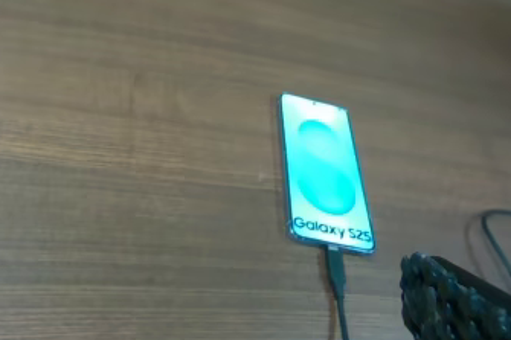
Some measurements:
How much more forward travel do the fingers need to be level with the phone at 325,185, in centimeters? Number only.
25.7
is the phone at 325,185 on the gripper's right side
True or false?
True
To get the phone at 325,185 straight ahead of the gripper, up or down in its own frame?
down
